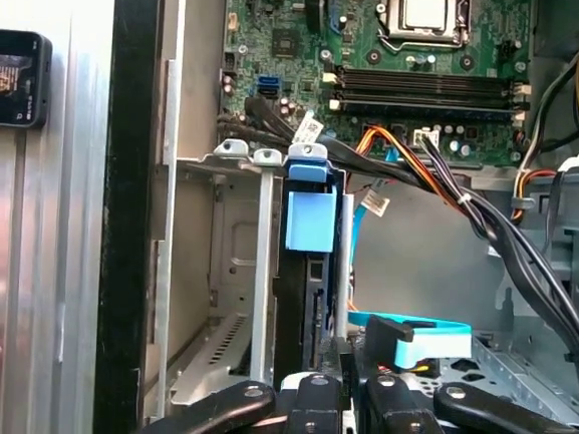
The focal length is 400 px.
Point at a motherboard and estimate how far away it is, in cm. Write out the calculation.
Location: (404, 42)
Edge pixels: (226, 48), (528, 61)
Size in the image = sqrt((528 - 226)^2 + (61 - 48)^2) = 302 px
Real size ≈ 24.2 cm
Distance = focal length * real size / size in the image = 400 * 24.2 / 302 = 32.1 cm
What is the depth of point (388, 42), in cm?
31.5
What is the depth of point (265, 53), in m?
0.32
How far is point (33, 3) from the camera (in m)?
0.33
